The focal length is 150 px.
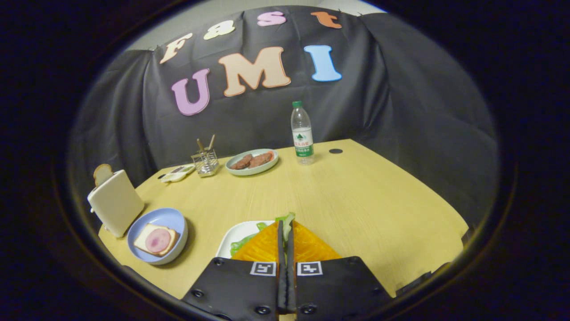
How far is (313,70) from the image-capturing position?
655 millimetres

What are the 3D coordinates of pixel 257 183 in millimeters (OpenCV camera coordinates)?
(-96, 58, 434)

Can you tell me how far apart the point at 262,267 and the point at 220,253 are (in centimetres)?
19.3

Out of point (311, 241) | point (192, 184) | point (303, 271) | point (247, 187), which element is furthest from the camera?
point (192, 184)

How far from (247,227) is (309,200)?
0.499ft

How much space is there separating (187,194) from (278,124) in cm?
61.6

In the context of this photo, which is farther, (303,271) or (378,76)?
(378,76)

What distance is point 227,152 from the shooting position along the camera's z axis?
0.863 metres

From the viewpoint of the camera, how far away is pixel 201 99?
27.69 inches

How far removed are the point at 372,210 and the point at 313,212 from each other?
0.403ft

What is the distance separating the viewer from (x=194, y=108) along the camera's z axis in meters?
0.726

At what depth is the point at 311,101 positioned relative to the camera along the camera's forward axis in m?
0.740

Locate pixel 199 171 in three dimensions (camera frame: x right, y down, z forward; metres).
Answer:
(-0.369, 0.027, 0.523)

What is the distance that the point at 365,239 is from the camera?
19.1 centimetres

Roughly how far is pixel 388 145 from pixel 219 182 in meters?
0.978

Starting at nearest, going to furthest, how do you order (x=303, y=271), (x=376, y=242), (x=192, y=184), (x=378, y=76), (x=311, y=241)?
(x=303, y=271), (x=311, y=241), (x=376, y=242), (x=192, y=184), (x=378, y=76)

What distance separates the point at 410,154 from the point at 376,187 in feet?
2.174

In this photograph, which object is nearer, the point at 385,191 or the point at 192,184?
the point at 385,191

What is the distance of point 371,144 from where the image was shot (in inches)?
31.57

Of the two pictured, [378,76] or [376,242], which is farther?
[378,76]

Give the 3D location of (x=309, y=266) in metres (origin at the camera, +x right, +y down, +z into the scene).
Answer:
(0.012, 0.066, 0.064)

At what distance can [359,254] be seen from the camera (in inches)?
6.54

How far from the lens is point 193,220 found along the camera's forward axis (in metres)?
0.289
